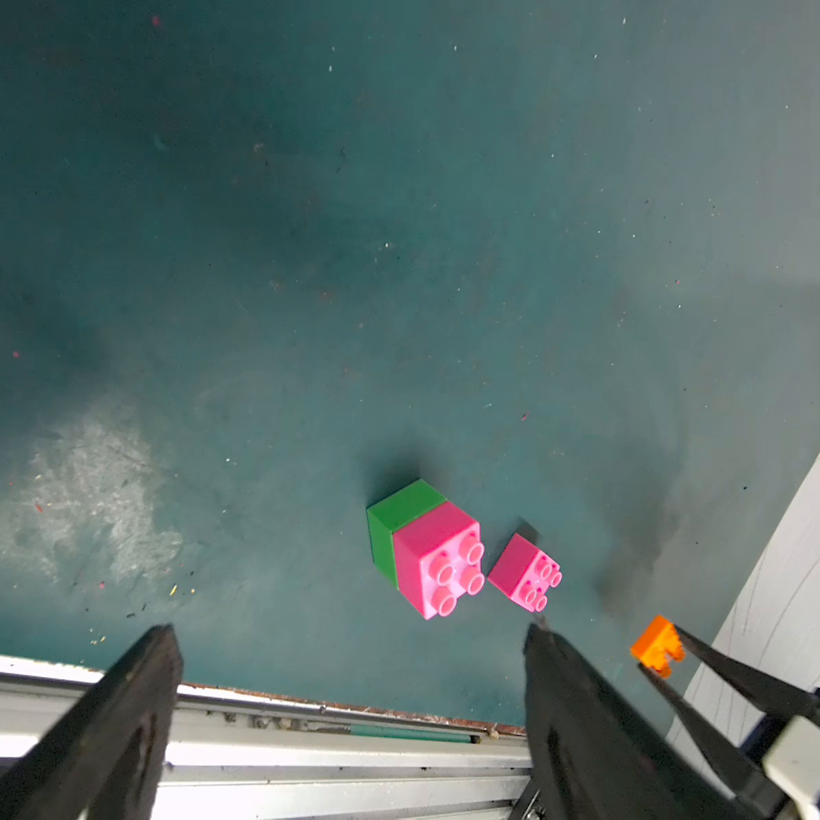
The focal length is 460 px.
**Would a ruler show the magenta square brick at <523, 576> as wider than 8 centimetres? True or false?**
False

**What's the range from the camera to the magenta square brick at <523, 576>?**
About 27 centimetres

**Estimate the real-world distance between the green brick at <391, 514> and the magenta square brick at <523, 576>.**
About 12 centimetres

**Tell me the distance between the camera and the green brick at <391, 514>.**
About 20 centimetres

